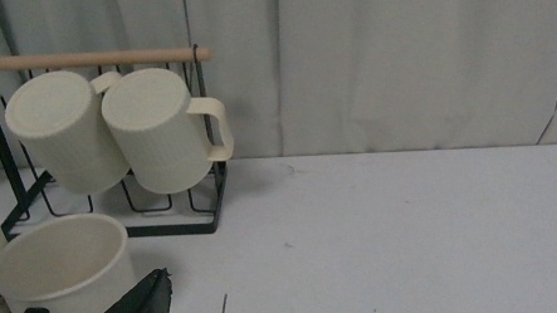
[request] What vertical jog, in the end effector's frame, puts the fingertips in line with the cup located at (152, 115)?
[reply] down: 11.1 cm
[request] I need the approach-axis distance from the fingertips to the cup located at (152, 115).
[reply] 31.2 cm
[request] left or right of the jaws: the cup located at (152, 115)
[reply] left
